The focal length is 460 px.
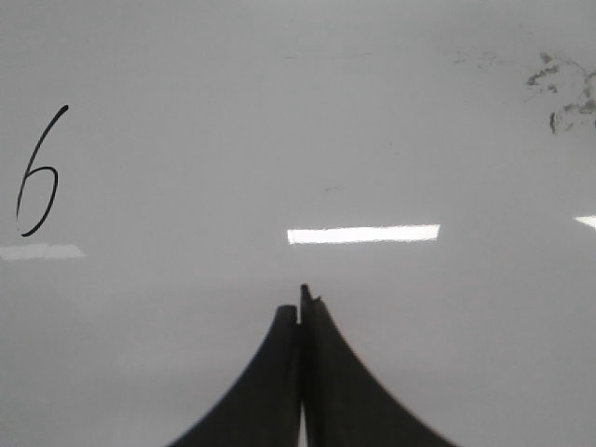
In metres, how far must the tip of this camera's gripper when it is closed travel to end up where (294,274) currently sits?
0.202

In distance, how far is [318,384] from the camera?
0.078 metres

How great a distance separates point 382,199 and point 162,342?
7.16 inches

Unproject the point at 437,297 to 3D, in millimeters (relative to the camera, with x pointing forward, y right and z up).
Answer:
(310, 96, -57)

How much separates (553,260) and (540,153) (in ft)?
0.240

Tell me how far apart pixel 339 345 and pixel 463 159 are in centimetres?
26.2

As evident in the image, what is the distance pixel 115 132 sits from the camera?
1.109 feet

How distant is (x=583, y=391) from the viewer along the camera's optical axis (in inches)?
11.68

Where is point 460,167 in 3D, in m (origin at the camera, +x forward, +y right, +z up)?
(0.319, 0.115, 0.032)

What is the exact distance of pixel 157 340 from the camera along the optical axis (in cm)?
32.0

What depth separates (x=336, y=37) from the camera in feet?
1.097

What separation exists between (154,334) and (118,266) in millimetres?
54

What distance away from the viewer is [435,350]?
30.6 cm

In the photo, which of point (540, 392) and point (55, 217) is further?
point (55, 217)

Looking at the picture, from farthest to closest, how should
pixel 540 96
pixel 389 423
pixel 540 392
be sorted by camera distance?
pixel 540 96
pixel 540 392
pixel 389 423

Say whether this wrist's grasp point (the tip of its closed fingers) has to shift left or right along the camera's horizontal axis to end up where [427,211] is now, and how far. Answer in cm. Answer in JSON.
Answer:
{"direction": "right", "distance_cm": 8.9}

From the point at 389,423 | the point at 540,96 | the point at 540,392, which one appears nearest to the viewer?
the point at 389,423

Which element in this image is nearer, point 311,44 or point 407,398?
point 407,398

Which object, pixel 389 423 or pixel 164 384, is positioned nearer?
pixel 389 423

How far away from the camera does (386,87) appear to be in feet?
1.078

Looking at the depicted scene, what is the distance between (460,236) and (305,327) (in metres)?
0.242

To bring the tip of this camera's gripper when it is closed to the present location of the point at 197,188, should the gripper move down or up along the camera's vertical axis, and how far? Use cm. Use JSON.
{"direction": "up", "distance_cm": 4.9}

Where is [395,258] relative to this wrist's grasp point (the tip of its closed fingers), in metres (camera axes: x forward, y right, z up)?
(0.198, 0.066, 0.001)

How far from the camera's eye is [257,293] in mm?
319

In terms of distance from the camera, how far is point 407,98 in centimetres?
32.7

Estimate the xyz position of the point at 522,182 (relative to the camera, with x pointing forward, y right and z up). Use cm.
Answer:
(31.5, 15.5, 2.1)

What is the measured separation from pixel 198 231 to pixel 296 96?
12.0 cm
